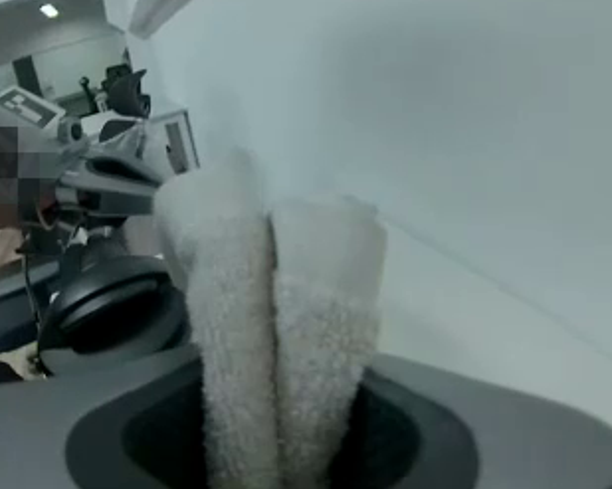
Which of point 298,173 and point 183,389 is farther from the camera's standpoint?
point 298,173

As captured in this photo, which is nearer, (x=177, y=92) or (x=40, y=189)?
(x=40, y=189)

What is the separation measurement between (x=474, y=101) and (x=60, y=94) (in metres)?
6.188

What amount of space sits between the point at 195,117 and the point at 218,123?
0.503 metres

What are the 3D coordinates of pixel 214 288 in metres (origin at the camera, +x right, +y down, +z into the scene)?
(-0.025, 0.012, 0.080)

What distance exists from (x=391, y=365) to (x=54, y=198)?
28.7 cm

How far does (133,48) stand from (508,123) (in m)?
3.425

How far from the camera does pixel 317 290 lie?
0.079 metres

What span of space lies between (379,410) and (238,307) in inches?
1.78

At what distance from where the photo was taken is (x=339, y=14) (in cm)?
40.7

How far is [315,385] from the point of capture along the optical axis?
0.076 m

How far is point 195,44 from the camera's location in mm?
1095

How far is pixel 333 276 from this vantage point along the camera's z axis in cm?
8.1

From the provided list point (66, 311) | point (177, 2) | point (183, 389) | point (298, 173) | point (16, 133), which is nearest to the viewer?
point (183, 389)

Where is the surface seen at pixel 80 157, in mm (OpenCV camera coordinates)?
(-221, -78, 236)

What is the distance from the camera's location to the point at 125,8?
206.6 centimetres

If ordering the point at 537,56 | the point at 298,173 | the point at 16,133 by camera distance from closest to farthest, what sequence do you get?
1. the point at 16,133
2. the point at 537,56
3. the point at 298,173

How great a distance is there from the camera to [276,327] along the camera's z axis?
79 millimetres

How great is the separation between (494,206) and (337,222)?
361 mm

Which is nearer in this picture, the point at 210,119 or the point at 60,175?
the point at 60,175

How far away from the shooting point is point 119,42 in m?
3.600

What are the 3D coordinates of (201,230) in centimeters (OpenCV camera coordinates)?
(-3.1, -0.4, 8.6)

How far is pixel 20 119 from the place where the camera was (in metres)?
0.180
